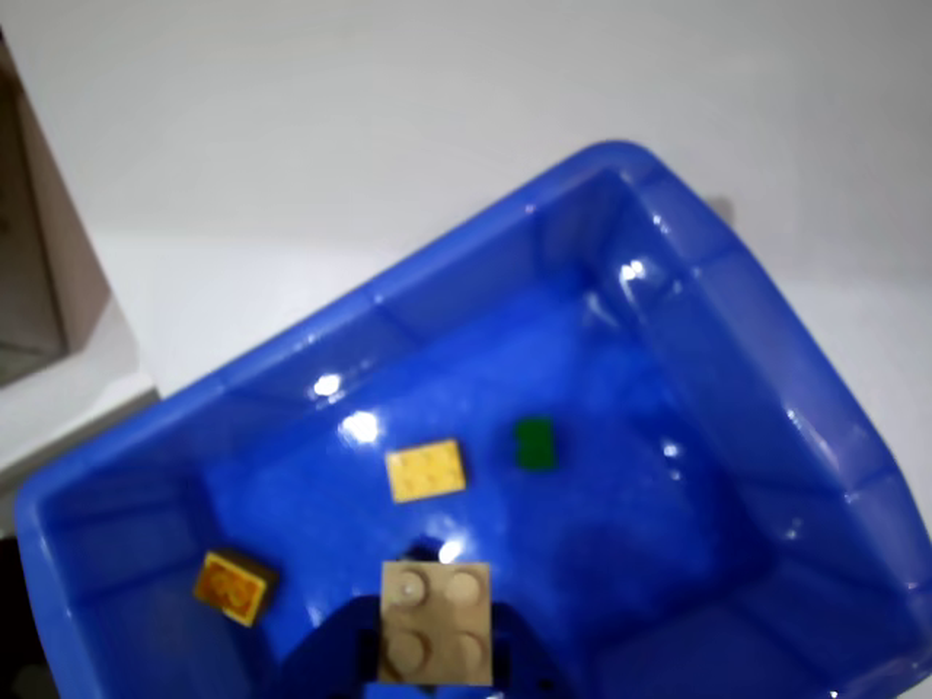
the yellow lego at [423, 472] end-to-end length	0.025 m
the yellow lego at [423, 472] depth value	0.166 m
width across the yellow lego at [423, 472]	0.016 m
